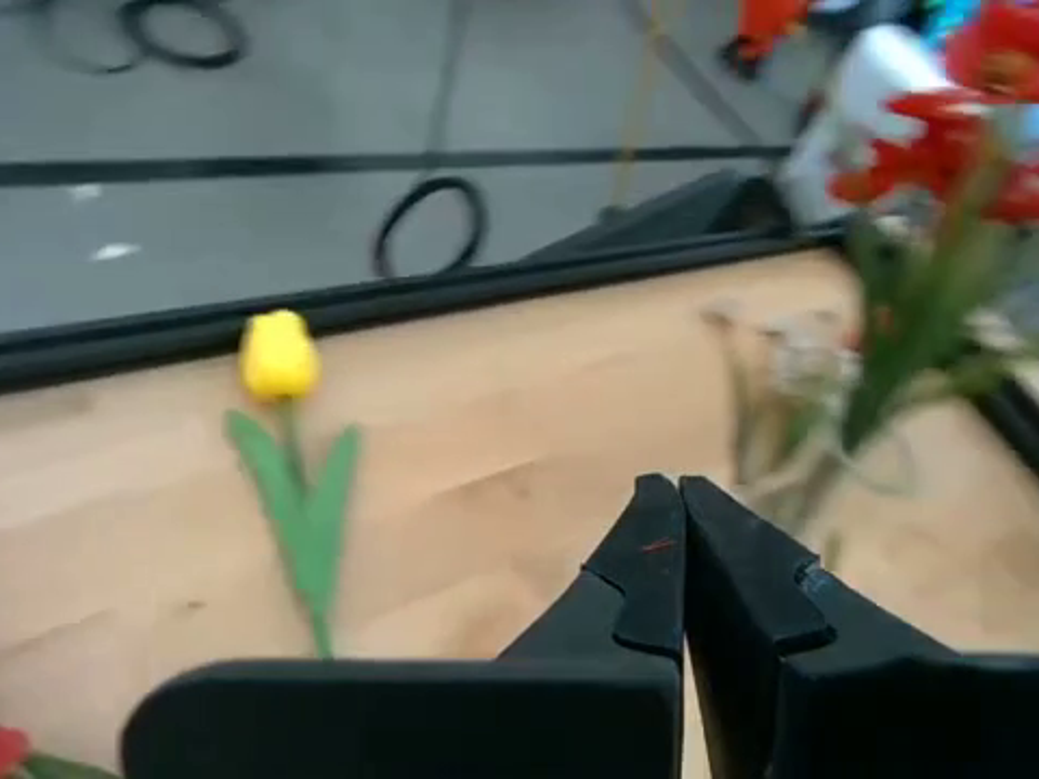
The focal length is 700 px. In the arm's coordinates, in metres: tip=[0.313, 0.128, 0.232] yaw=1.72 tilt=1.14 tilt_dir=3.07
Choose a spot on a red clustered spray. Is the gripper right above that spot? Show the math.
Red clustered spray: at (1001, 98)
Where the gripper would land: below the image
Gap right in the image ≈ 0.106 m
Gap up in the image ≈ 0.159 m
Image right, in the arm's axes = (cos(yaw), sin(yaw)) = (cos(1.72), sin(1.72)) = (-0.149, 0.989)
Image up, in the arm's axes = (-sin(yaw), cos(yaw)) = (-0.989, -0.149)
Move = gap right × image right + gap up × image up = 0.106 × (-0.149, 0.989) + 0.159 × (-0.989, -0.149) = (-0.173, 0.081) m
Goal = tip + move = (0.313, 0.128) + (-0.173, 0.081) = (0.140, 0.209) m
Distance to move = √((-0.173)² + 0.081²) = 0.191 m
Lined up (within 0.02 m)? 0.191 ≥ 0.02, so no
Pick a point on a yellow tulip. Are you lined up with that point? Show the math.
Yellow tulip: at (280, 355)
Where the gripper would land: below the image
Gap right in the image ≈ -0.090 m
Gap up in the image ≈ 0.187 m
Image right, in the arm's axes = (cos(yaw), sin(yaw)) = (cos(1.72), sin(1.72)) = (-0.149, 0.989)
Image up, in the arm's axes = (-sin(yaw), cos(yaw)) = (-0.989, -0.149)
Move = gap right × image right + gap up × image up = -0.090 × (-0.149, 0.989) + 0.187 × (-0.989, -0.149) = (-0.172, -0.117) m
Goal = tip + move = (0.313, 0.128) + (-0.172, -0.117) = (0.141, 0.011) m
Distance to move = √((-0.172)² + (-0.117)²) = 0.208 m
Lined up (within 0.02 m)? 0.208 ≥ 0.02, so no
